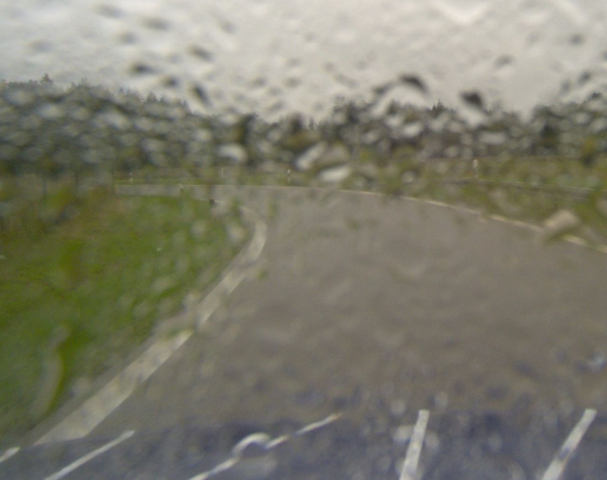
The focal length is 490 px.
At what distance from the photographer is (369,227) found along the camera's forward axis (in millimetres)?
11921

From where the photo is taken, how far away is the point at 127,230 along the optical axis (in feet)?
45.0

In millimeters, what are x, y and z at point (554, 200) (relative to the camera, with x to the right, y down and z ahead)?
(5385, -760, 9695)

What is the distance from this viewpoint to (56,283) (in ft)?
27.9

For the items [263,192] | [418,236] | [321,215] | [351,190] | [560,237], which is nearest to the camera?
[560,237]

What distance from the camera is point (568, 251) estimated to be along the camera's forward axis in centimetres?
702

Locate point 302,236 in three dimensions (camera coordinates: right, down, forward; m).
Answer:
(0.09, -0.10, 11.64)

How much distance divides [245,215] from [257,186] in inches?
627

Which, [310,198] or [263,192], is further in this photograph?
[263,192]

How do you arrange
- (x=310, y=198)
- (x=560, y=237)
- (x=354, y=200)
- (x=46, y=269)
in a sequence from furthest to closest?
(x=310, y=198) → (x=354, y=200) → (x=46, y=269) → (x=560, y=237)

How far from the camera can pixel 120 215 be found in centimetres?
1618

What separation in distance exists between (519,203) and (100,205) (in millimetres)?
12732

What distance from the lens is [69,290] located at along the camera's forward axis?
27.4ft

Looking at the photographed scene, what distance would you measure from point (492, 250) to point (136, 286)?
5322 millimetres

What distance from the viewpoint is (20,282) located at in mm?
8321

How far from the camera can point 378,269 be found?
7492 mm

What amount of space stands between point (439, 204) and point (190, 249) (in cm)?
763

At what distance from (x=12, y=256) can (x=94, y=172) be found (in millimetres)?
8040

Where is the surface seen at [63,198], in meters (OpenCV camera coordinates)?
(-5.28, -1.06, 13.14)

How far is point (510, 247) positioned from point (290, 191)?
20.0 meters

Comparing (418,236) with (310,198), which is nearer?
(418,236)

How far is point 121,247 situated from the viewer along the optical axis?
11486 millimetres

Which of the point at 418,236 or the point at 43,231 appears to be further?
the point at 43,231
